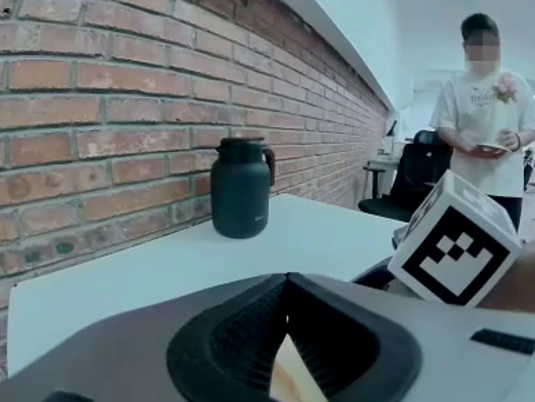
A gripper closing on the jug at column 243, row 181 needs an opening of about 12 cm.
At full length, the jug at column 243, row 181 measures close to 21 cm.
